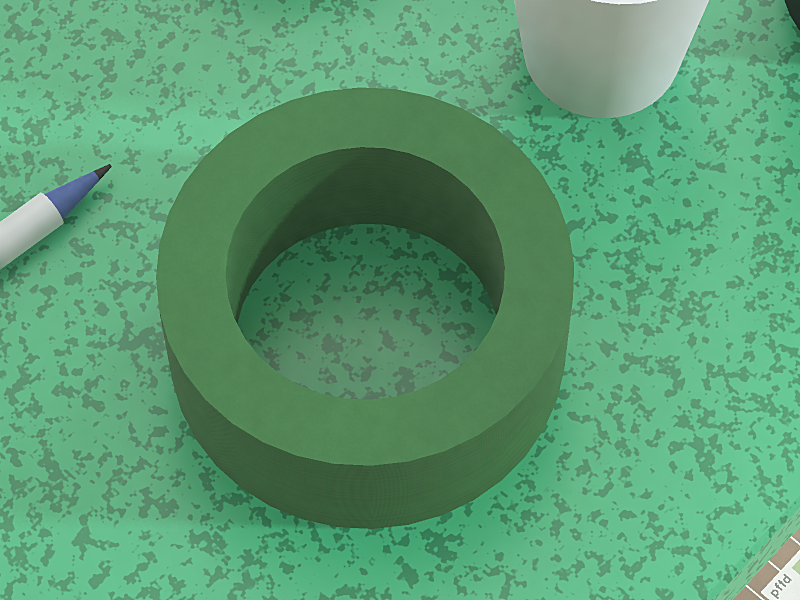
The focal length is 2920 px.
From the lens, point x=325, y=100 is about 81.6cm away.
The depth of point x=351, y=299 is 84.3cm.
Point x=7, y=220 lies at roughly 84.3cm from the camera.
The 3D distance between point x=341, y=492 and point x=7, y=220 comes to 13.4cm.
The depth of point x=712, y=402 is 83.0cm.
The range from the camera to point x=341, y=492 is 78.9cm.
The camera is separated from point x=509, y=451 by 80.5cm.
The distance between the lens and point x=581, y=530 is 81.4cm.
